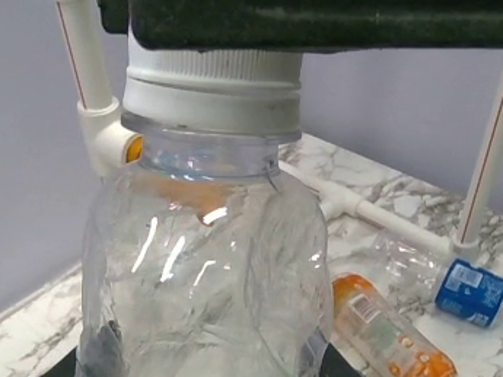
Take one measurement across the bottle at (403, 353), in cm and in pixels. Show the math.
True size ~ 6.3 cm
Edge pixels: (381, 376), (422, 335)
Size in the image = sqrt((422 - 381)**2 + (376 - 335)**2) = 58 px
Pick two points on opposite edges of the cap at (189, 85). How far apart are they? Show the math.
True size ~ 2.9 cm
Edge pixels: (127, 79), (300, 97)
Size in the image = sqrt((300 - 127)**2 + (97 - 79)**2) = 174 px
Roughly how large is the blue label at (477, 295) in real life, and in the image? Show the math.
True size ~ 6.8 cm
Edge pixels: (443, 280), (499, 305)
Size in the image = sqrt((499 - 443)**2 + (305 - 280)**2) = 61 px
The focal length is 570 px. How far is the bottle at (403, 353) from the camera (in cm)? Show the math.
Depth = focal length * true size / size in the image = 570 * 6.3 / 58 = 61.9 cm
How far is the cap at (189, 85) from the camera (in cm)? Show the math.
Depth = focal length * true size / size in the image = 570 * 2.9 / 174 = 9.5 cm
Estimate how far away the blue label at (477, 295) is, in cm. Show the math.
Depth = focal length * true size / size in the image = 570 * 6.8 / 61 = 63.5 cm
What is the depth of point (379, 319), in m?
0.64
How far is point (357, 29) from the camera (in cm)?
6.7
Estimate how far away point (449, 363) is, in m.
0.59
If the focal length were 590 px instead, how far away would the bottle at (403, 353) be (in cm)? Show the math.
Depth = focal length * true size / size in the image = 590 * 6.3 / 58 = 64.1 cm
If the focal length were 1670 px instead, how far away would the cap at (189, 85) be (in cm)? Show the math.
Depth = focal length * true size / size in the image = 1670 * 2.9 / 174 = 27.8 cm
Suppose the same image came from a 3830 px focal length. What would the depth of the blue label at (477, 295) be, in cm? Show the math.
Depth = focal length * true size / size in the image = 3830 * 6.8 / 61 = 427.0 cm
